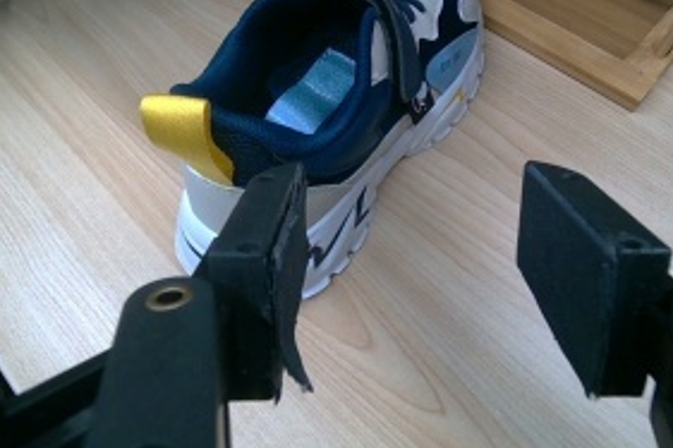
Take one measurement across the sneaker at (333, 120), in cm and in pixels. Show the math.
Real size ≈ 9.3 cm
Opposite edges: (230, 32), (390, 169)
Apparent size = sqrt((390 - 230)^2 + (169 - 32)^2) = 211 px
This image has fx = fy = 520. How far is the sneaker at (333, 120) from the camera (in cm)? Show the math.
Distance = focal length * real size / apparent size = 520 * 9.3 / 211 = 22.9 cm
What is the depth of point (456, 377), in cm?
21.9
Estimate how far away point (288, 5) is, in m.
0.225
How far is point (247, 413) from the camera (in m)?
0.215
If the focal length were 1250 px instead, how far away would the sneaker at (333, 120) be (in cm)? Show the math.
Distance = focal length * real size / apparent size = 1250 * 9.3 / 211 = 55.1 cm
